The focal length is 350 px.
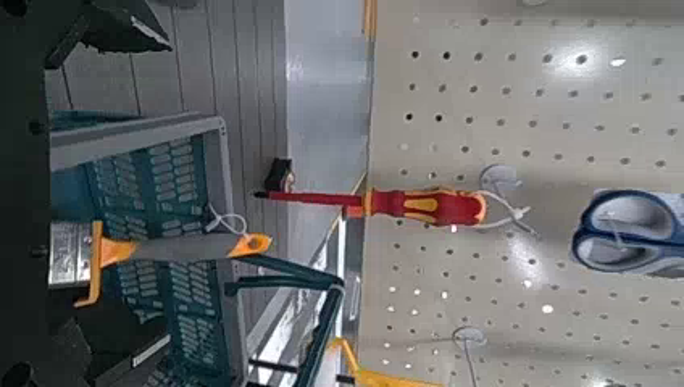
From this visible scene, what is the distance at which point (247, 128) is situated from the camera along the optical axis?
67.8cm

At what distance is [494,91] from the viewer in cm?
32.7

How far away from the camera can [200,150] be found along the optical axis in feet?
1.042

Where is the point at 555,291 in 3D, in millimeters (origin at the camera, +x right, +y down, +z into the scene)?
(232, 103, 382)

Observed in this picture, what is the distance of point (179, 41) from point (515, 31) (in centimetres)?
40.9

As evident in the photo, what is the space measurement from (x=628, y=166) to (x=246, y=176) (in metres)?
0.590

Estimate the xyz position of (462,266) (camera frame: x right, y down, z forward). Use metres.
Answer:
(0.133, 0.078, 0.394)

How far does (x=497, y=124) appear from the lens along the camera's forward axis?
0.337 metres

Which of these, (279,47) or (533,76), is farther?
(279,47)

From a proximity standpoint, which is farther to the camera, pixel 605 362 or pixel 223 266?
pixel 605 362

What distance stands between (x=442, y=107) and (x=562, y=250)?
19.8cm

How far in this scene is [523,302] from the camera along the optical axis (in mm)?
394

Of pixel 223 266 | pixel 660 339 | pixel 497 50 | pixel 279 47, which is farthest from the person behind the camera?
pixel 279 47

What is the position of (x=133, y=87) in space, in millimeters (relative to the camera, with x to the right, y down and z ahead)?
(-247, -129, 407)

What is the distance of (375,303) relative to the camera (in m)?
0.433

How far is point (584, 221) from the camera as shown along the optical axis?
270 mm

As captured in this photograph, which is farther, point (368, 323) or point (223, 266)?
point (368, 323)

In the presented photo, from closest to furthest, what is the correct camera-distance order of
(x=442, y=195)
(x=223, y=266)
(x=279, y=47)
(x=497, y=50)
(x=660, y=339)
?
(x=442, y=195) → (x=497, y=50) → (x=223, y=266) → (x=660, y=339) → (x=279, y=47)

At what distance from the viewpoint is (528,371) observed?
0.424 metres

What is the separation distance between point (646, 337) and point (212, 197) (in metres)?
0.482

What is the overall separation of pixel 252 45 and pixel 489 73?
0.489 meters

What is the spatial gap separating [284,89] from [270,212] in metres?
0.293

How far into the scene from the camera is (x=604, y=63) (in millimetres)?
303
